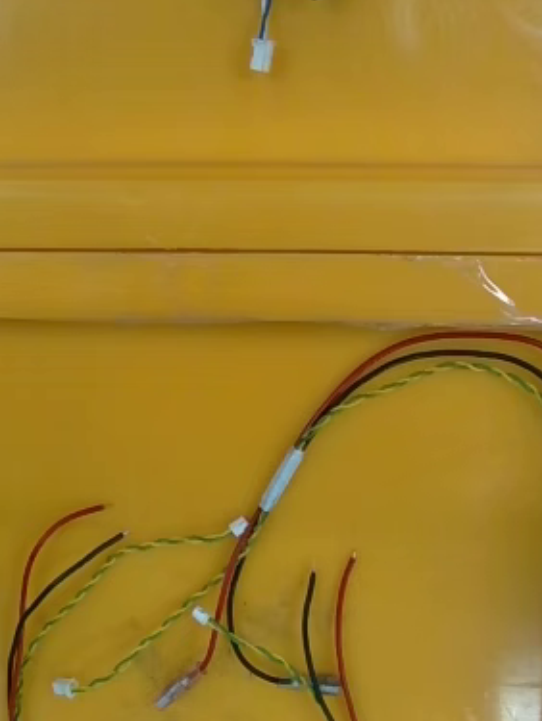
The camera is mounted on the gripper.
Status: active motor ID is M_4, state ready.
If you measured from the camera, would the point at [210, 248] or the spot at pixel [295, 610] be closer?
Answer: the point at [210, 248]
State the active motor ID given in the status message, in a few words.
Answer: M_4
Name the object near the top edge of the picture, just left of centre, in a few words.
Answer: A white plug connector
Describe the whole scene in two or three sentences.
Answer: Several wire harnesses lie on a yellow surface, with red and black wires alongside twisted yellow-and-green pairs that end in small white connectors. Raised yellow strips run across the picture above them, and another white connector hangs in view at the top.
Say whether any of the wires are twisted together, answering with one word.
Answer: Yes
